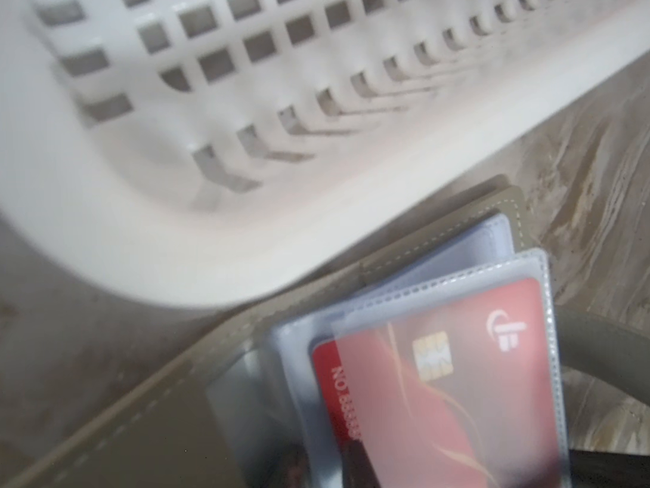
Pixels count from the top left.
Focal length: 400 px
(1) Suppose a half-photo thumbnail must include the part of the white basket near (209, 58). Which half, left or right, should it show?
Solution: Left
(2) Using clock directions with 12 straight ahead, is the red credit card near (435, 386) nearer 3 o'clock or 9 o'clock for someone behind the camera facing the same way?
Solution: 3 o'clock
